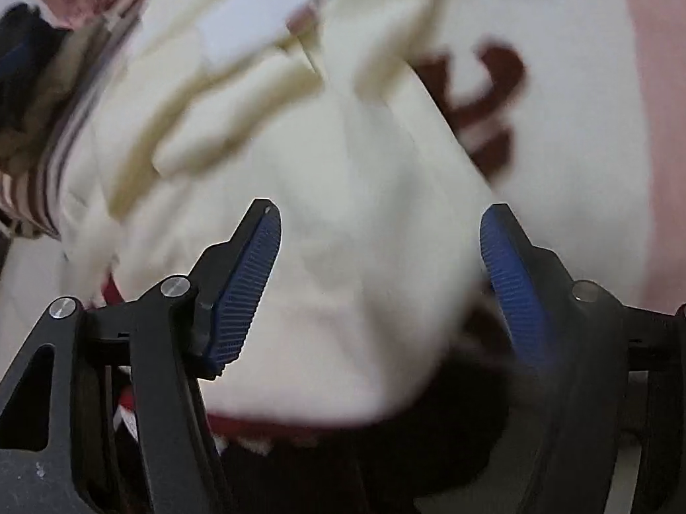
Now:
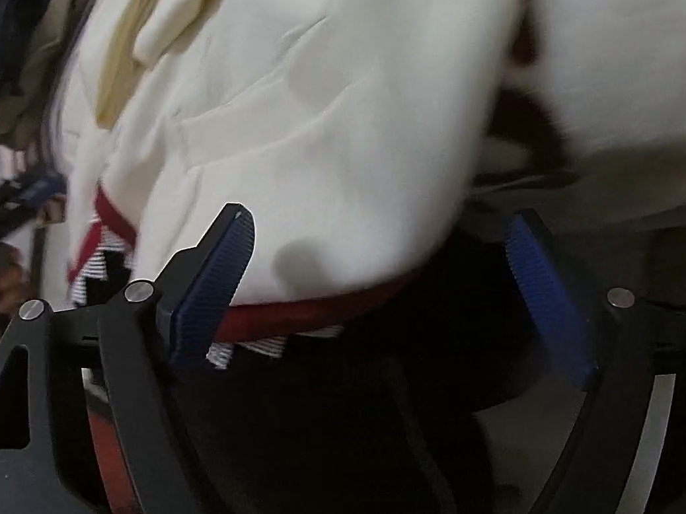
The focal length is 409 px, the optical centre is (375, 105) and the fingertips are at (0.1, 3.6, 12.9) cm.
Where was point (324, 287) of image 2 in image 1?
[312, 419]
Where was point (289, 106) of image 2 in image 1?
[302, 277]
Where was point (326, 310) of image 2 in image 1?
[310, 432]
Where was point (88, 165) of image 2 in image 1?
[96, 245]
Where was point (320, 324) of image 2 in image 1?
[304, 436]
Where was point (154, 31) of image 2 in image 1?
[177, 154]
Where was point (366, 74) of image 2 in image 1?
[371, 286]
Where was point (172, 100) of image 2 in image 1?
[189, 223]
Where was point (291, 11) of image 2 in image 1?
[310, 206]
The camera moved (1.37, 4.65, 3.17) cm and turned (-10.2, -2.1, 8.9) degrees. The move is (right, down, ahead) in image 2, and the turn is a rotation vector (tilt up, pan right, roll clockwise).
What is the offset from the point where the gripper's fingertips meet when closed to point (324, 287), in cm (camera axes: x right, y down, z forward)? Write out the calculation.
Match in image 1: (312, 419)
Lens distortion: large, but it mostly cancels out here
Without the rotation = (312, 419) rotated by (10.2, 2.1, -8.9) degrees = (372, 320)
Shift in x = 372 - 324 = 48 px
Pixels from centre = 372 - 375 = -3 px
Depth = (focal length * move right - pixels from centre * move ahead) / shift = (409 * 1.37 - (-3) * 3.17) / 48 = (560.33 - (-9.51)) / 48 = 569.84 / 48 = 11.9 cm
Right of the camera ≈ -1.6 cm
Down from the camera ≈ 5.7 cm
Offset = (right, down, depth) - fingertips = (-1.6, 5.7, 11.9) - (0.1, 3.6, 12.9) = (-1.7, 2.1, -1.0) cm
Would closing now pinch that exact spot? maybe
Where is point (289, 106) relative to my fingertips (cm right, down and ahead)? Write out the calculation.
Match in image 1: (302, 277)
Lens distortion: too large to triangulate
Depth ≈ 14.1 cm
Right of the camera = (x - centre x) * depth / focal length = (289 - 375) * 14.1 / 409 = -3.0 cm
Down from the camera = (y - centre y) * depth / focal length = (106 - 105) * 14.1 / 409 = 0.0 cm
Offset = (right, down, depth) - fingertips = (-3.0, 0.0, 14.1) - (0.1, 3.6, 12.9) = (-3.1, -3.6, 1.2) cm
Would closing now pinch that exact spot? no
